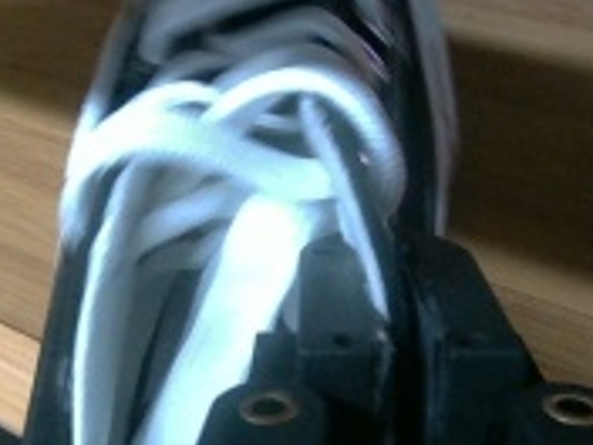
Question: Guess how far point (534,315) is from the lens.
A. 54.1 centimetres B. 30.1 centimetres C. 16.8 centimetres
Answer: C.

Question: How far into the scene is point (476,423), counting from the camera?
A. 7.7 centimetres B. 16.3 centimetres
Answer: A.

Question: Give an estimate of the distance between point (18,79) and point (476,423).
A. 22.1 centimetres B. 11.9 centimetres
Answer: A.

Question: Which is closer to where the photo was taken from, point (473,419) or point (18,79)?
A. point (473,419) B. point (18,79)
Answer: A.

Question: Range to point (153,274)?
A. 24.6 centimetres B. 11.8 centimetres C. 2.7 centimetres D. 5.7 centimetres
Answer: B.

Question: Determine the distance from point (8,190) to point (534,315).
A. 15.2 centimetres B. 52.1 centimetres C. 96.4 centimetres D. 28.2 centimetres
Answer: A.

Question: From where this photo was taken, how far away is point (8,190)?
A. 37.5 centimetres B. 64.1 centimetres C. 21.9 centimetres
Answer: C.

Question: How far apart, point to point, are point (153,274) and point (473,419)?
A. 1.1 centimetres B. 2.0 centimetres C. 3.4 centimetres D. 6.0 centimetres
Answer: D.

